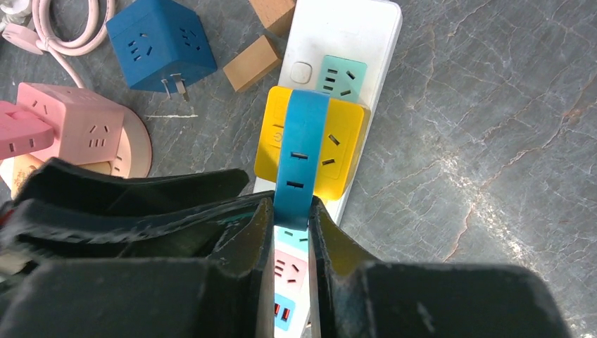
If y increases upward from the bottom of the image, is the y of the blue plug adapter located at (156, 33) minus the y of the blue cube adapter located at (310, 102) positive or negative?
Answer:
Positive
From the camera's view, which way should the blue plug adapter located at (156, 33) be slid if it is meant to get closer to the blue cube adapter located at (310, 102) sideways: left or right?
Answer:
Right
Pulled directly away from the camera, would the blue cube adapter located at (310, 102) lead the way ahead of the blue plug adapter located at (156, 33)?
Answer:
No
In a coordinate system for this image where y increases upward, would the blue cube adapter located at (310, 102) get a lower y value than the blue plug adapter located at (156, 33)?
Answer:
Yes
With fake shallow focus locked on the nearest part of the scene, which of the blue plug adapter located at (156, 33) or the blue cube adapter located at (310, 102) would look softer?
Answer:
The blue plug adapter
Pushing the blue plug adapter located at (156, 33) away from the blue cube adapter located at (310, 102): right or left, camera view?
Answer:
Left
